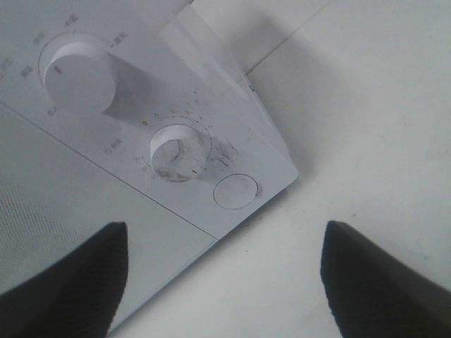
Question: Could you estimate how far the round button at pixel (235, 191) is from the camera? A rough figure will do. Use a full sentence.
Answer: The distance between the lens and the round button at pixel (235, 191) is 27cm.

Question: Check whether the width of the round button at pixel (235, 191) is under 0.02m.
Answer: no

